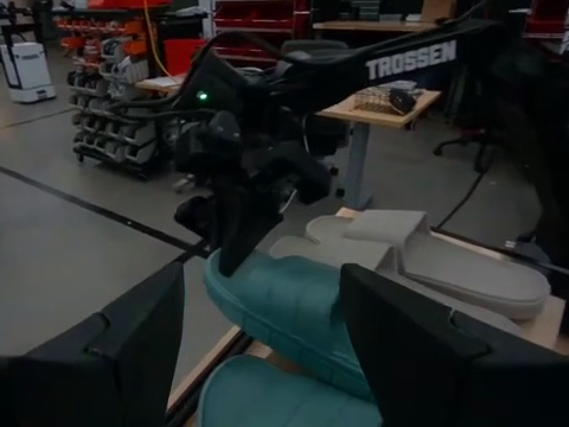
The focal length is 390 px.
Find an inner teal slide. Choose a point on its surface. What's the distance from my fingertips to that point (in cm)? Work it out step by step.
Where the fingertips would meet: pixel (263, 283), depth ~ 11.0 cm
Inner teal slide: pixel (276, 298), depth ~ 29.6 cm
Forward = object depth - fingertip depth = 29.6 - 11.0 = 18.6 cm
Right of the fingertips ~ 2.8 cm
Down from the fingertips ~ 4.4 cm
Straight-line distance = sqrt(forward**2 + right**2 + down**2) = sqrt(18.6**2 + 2.8**2 + 4.4**2) = 19.3 cm
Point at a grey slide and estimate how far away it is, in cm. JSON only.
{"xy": [490, 282], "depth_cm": 40.1}
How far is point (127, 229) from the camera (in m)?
2.44
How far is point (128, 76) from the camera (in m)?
2.68
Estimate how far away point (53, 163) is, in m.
3.42
